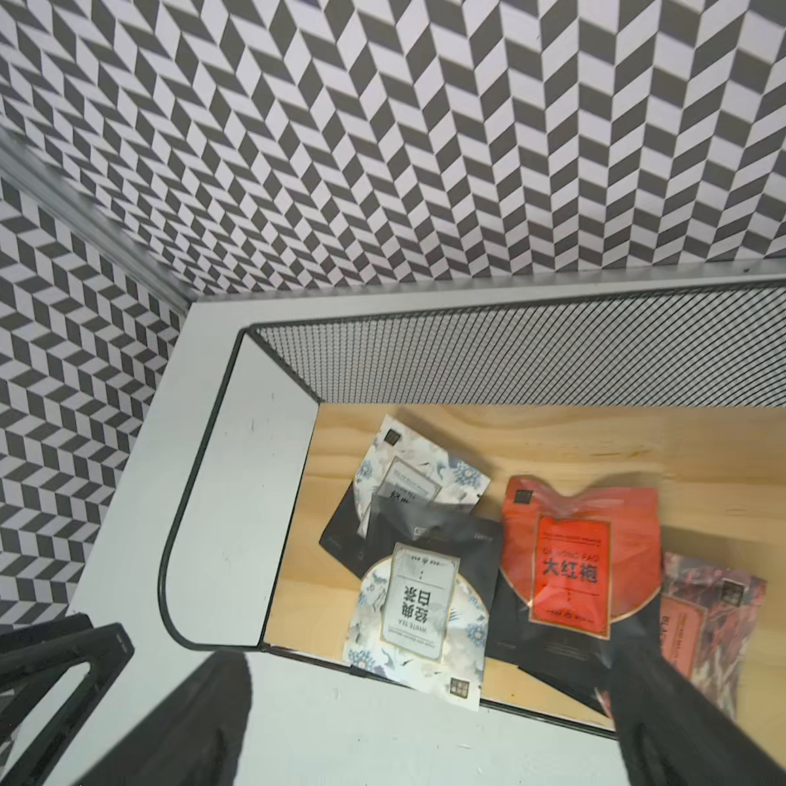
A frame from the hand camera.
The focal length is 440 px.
### Direction check: does moving the orange-red sachet at pixel (573, 578) to the reddish patterned sachet at pixel (714, 612) mean going left or right in the image?
right

### gripper right or left of the black-backed sachet at pixel (461, 544)?
left

### Imagine someone sliding the reddish patterned sachet at pixel (714, 612) over to the white sachet at pixel (420, 617). Right or left, in the image?
left

